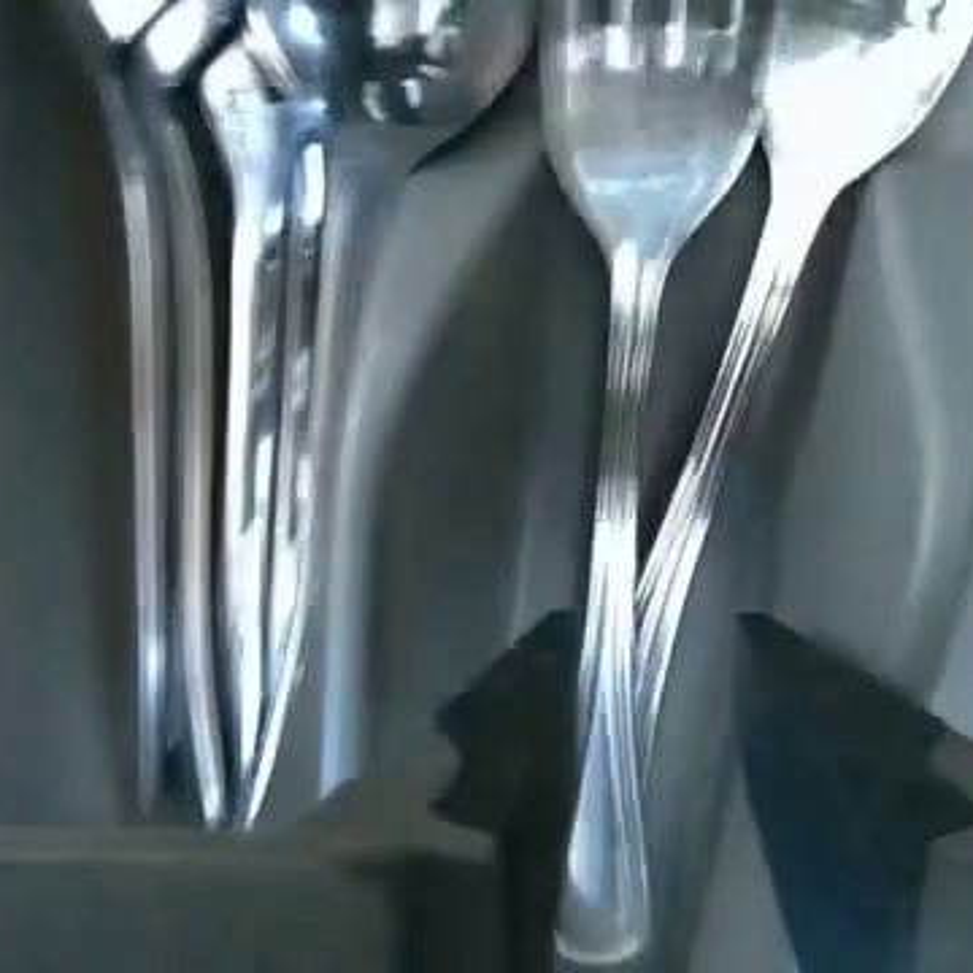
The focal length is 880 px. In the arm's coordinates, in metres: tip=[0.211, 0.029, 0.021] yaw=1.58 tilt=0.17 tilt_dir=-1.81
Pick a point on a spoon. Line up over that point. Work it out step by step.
Spoon: pixel (863, 66)
Spot straight below the gripper: (674, 594)
Gap right in the image ≈ 0.022 m
Gap up in the image ≈ 0.069 m
Image right, in the arm's axes = (cos(yaw), sin(yaw)) = (cos(1.58), sin(1.58)) = (-0.009, 1.000)
Image up, in the arm's axes = (-sin(yaw), cos(yaw)) = (-1.000, -0.009)
Move = gap right × image right + gap up × image up = 0.022 × (-0.009, 1.000) + 0.069 × (-1.000, -0.009) = (-0.069, 0.021) m
Goal = tip + move = (0.211, 0.029) + (-0.069, 0.021) = (0.142, 0.050) m
Length of the move = √((-0.069)² + 0.021²) = 0.072 m
Lined up before moving (within 0.02 m)? 0.072 ≥ 0.02, so no
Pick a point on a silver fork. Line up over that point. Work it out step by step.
Silver fork: pixel (647, 63)
Spot straight below the gripper: (674, 594)
Gap right in the image ≈ -0.004 m
Gap up in the image ≈ 0.069 m
Image right, in the arm's axes = (cos(yaw), sin(yaw)) = (cos(1.58), sin(1.58)) = (-0.009, 1.000)
Image up, in the arm's axes = (-sin(yaw), cos(yaw)) = (-1.000, -0.009)
Move = gap right × image right + gap up × image up = -0.004 × (-0.009, 1.000) + 0.069 × (-1.000, -0.009) = (-0.069, -0.005) m
Goal = tip + move = (0.211, 0.029) + (-0.069, -0.005) = (0.142, 0.024) m
Length of the move = √((-0.069)² + (-0.005)²) = 0.069 m
Lined up before moving (within 0.02 m)? 0.069 ≥ 0.02, so no
